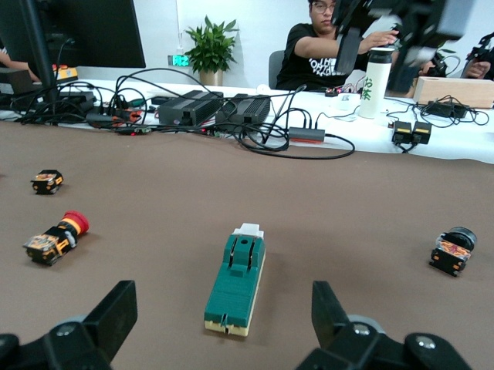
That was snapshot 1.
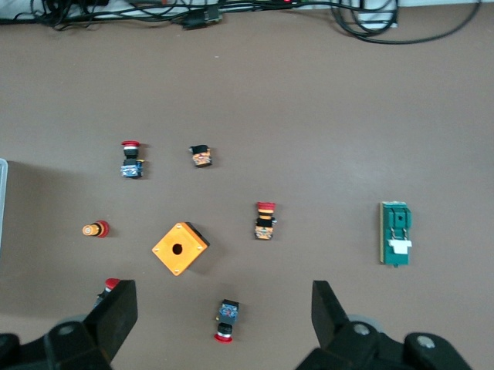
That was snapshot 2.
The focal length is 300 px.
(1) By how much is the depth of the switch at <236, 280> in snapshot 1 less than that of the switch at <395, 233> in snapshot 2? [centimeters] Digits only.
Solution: 24.6
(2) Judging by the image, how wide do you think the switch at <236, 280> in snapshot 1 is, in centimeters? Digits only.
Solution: 4.7
